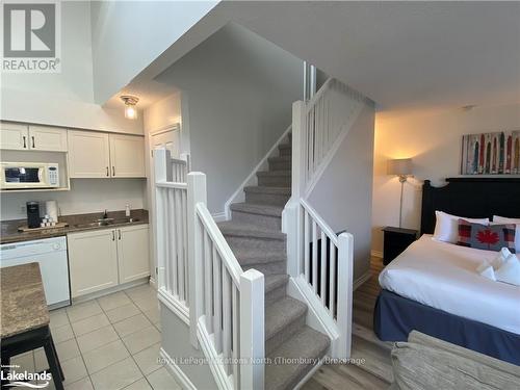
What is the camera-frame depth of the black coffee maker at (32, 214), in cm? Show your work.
Opposite edges: (32, 201), (34, 228)
Real span across the view ≈ 32.4 cm
Apparent span = √((34 − 32)² + (228 − 201)²) = 27 px
Focal length ≈ 240 px
Depth = focal length × real span / apparent span = 240 × 32.4 / 27 = 288.0 cm
